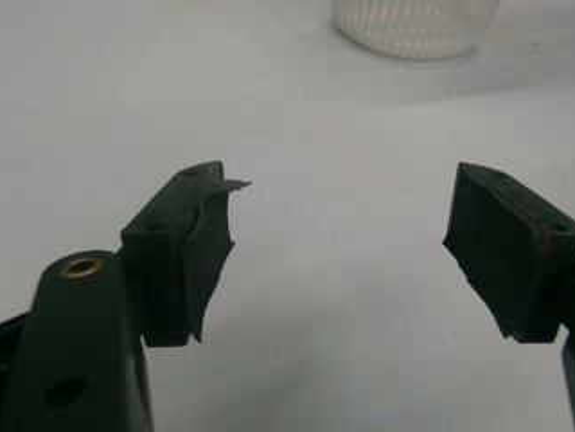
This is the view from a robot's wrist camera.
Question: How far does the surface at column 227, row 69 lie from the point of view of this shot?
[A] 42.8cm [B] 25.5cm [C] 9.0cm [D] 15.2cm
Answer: [B]

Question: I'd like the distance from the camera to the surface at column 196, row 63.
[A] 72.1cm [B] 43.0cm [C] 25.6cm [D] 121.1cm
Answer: [C]

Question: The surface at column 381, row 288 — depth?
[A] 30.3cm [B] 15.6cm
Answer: [B]

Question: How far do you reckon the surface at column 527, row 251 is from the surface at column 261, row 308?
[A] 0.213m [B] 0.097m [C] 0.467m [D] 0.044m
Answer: [B]

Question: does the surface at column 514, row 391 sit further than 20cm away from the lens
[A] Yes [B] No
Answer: [B]

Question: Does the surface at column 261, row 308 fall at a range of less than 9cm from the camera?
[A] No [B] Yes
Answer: [A]

